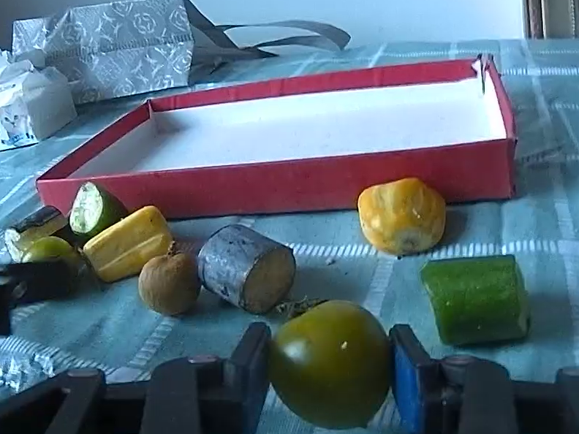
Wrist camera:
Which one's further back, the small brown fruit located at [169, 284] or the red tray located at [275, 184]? red tray
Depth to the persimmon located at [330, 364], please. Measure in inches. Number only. 4.6
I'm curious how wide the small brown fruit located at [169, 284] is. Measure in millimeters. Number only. 30
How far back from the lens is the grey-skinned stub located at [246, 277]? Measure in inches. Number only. 8.6
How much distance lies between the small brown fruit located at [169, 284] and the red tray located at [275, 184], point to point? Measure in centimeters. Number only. 9.2
